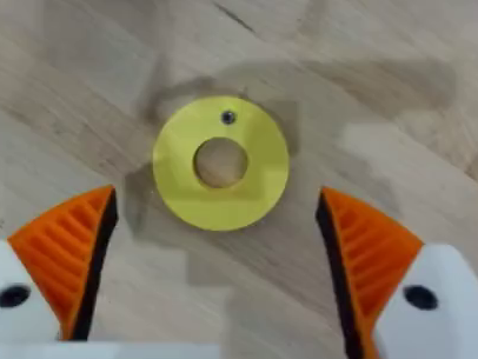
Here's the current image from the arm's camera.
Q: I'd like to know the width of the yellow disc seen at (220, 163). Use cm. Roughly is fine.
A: The yellow disc seen at (220, 163): about 9 centimetres.
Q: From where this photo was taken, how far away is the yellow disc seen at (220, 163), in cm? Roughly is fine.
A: Looks like 30 centimetres.
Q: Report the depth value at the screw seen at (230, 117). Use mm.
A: Roughly 276 millimetres.
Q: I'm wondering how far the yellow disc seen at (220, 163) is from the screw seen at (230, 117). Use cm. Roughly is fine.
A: roughly 4 centimetres
